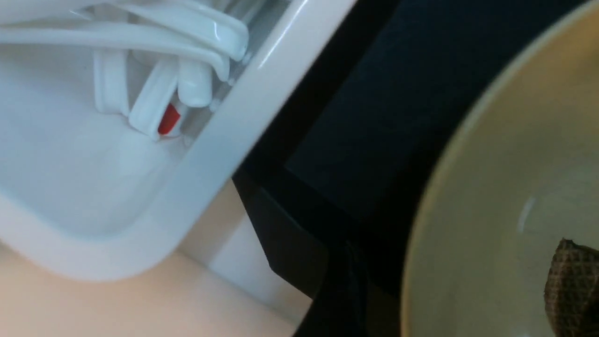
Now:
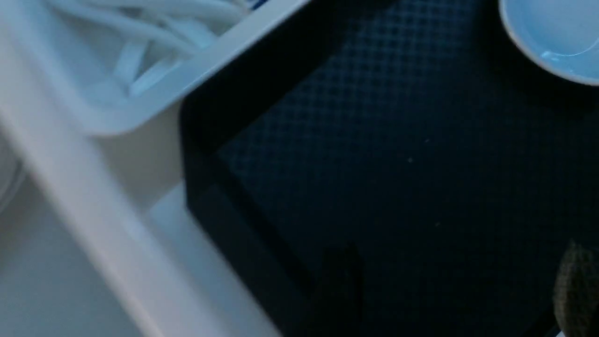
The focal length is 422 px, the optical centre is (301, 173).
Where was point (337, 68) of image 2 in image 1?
out of view
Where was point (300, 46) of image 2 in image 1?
out of view
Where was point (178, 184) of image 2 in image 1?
[242, 218]
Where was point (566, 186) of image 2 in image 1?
out of view
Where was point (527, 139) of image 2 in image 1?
out of view
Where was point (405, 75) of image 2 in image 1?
out of view
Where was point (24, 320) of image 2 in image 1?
out of view
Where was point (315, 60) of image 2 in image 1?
out of view
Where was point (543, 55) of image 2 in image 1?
out of view
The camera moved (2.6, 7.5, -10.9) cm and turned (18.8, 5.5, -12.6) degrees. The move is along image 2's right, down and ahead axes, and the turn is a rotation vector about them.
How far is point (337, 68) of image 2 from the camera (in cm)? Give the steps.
Same point in image 1: out of view, so can't triangulate
Depth by eye ≈ 32.9 cm
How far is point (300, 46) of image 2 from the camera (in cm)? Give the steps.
Same point in image 1: out of view, so can't triangulate
Depth by eye ≈ 33.1 cm
